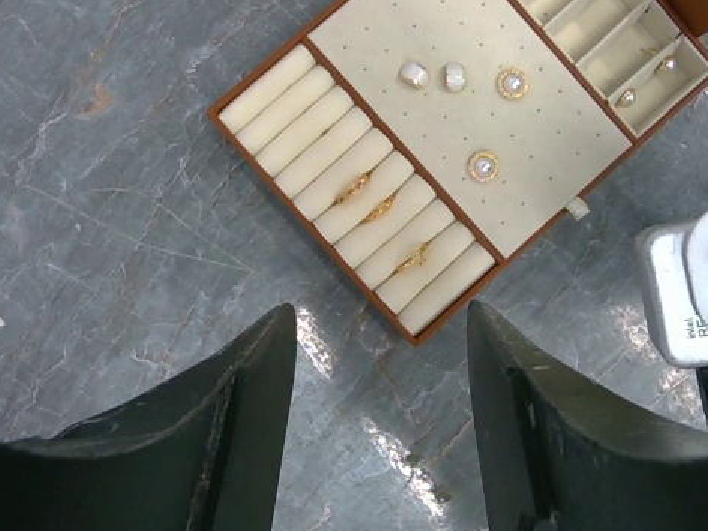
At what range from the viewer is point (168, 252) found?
1.035 ft

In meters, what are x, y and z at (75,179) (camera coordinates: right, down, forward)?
(-0.146, -0.045, 0.314)

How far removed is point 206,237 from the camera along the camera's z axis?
1.033 ft

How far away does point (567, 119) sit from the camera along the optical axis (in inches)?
11.28

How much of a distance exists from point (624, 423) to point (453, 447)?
25.5cm

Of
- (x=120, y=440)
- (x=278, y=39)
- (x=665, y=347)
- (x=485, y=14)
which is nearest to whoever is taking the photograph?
(x=120, y=440)

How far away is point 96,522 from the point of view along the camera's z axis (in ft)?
0.182

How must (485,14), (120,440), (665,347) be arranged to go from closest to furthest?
1. (120,440)
2. (665,347)
3. (485,14)

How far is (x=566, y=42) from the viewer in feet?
0.988

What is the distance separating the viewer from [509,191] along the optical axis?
0.946ft

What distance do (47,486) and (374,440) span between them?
0.283 meters

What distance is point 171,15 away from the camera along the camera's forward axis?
310 mm

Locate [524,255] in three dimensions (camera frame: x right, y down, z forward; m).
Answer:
(0.092, -0.005, 0.313)

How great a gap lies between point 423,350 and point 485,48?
159 millimetres

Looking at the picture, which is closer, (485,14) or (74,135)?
(485,14)

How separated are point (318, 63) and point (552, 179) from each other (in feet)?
0.426

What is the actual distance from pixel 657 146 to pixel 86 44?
12.23 inches

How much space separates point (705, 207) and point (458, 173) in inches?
5.67

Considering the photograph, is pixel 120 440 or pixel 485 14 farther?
pixel 485 14

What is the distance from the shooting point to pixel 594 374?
316 millimetres

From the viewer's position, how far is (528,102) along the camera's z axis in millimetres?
287

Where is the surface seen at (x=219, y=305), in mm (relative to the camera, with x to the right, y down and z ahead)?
(-70, 21, 316)

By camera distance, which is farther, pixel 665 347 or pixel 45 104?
pixel 45 104
